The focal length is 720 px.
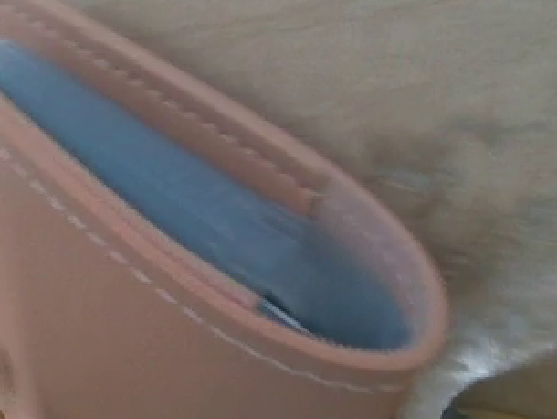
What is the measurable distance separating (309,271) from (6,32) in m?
0.056

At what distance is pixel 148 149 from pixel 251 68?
17mm

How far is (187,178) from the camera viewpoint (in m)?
0.084

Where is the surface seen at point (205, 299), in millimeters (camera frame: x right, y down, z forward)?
(-7, 9, 69)

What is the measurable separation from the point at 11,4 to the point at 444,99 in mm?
61

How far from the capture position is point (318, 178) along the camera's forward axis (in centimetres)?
8.3

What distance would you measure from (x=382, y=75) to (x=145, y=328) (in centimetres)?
3.8

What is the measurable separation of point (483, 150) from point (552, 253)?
0.043 feet

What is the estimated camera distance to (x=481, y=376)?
90 millimetres

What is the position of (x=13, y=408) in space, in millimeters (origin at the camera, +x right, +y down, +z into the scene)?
(-38, 29, 103)

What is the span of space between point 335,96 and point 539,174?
25 millimetres

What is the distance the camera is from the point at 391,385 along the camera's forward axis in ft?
0.236

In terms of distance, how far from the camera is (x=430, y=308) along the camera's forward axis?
7.5cm

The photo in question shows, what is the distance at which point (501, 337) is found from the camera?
0.282ft

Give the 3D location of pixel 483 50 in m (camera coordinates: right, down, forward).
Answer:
(0.021, -0.016, 0.075)

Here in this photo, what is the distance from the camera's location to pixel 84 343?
0.082m

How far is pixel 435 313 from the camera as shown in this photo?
2.91 inches

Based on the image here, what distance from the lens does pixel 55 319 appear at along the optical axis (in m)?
0.084
